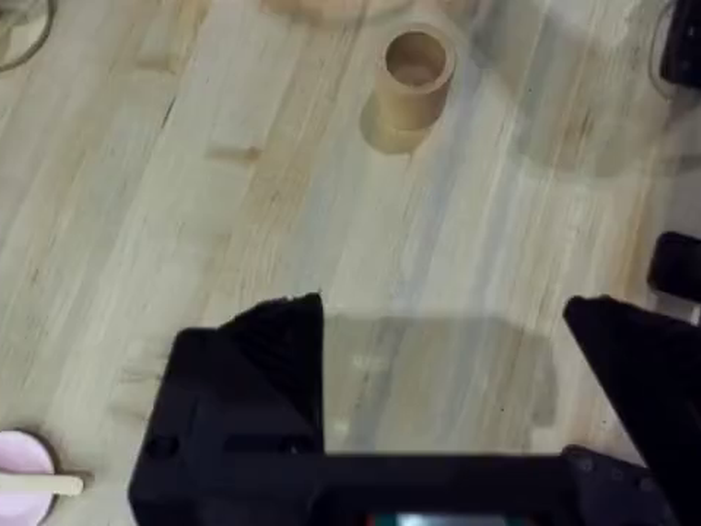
By my estimate, the pink plate at (x=8, y=503) is 386 millimetres from the camera.
In the real scene, the surface at (x=544, y=79) and the pink plate at (x=8, y=503) are separated by 536 millimetres, point to point.
By my estimate, the surface at (x=295, y=170) is 439 millimetres from the camera.
The straight-line distance between the surface at (x=298, y=140) and the surface at (x=396, y=285) is 146 millimetres.
